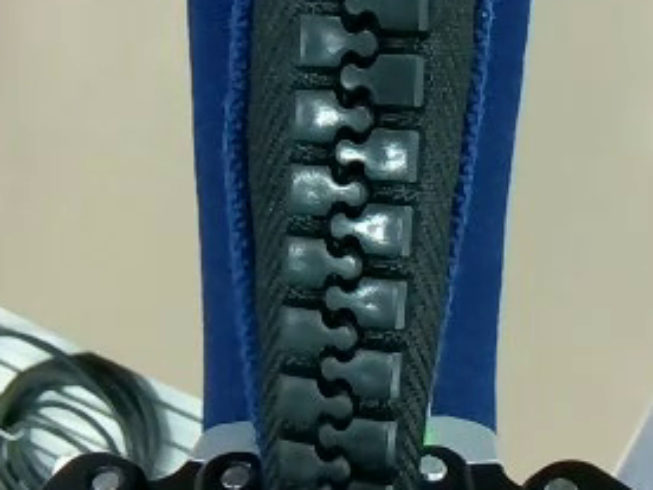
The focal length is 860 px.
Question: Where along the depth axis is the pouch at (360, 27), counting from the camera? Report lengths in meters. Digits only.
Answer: 0.073

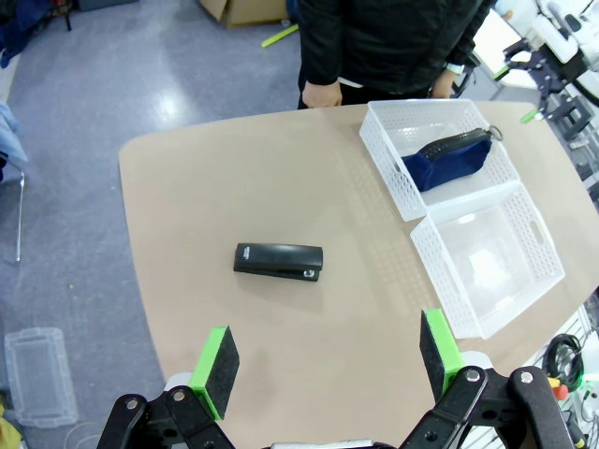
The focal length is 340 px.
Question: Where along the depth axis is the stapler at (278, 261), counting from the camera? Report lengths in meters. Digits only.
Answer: 0.427

